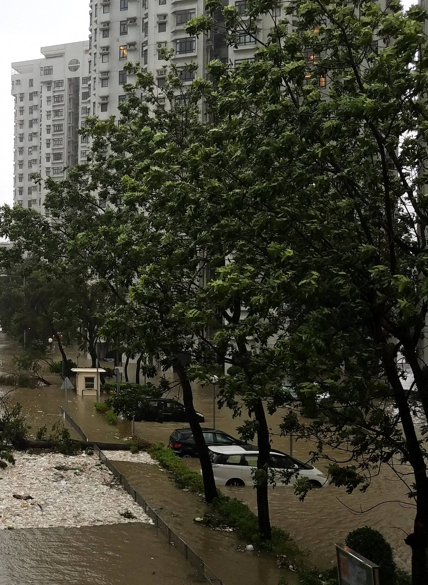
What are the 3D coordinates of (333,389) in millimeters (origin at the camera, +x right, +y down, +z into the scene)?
(1538, 1255, 8854)

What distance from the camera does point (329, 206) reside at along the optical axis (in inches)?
404

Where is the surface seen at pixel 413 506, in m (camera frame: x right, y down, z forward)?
(4.44, 4.77, 15.45)

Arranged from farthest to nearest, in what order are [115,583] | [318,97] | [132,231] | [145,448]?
[145,448] > [132,231] > [115,583] > [318,97]

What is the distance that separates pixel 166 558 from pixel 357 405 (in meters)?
6.61

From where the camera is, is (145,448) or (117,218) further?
(145,448)

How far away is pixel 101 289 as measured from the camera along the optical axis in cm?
1721

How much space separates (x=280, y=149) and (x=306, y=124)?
58cm

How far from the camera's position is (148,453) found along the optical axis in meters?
23.8

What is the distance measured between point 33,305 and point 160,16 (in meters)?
26.4

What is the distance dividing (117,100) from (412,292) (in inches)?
2550

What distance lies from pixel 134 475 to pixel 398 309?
43.3 ft

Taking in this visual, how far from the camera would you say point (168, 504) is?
1734 cm

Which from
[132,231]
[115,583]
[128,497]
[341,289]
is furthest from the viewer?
[128,497]

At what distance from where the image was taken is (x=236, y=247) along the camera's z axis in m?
11.0

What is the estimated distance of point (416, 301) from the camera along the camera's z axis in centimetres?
801

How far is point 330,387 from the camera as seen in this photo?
862 cm

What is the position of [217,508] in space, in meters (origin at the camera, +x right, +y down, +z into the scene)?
(0.07, 5.28, 16.85)

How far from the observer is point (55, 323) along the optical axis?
43.8 meters

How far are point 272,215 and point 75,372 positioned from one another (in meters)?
32.1

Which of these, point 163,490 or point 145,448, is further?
point 145,448

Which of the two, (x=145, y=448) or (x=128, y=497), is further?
(x=145, y=448)

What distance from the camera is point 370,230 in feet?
32.4
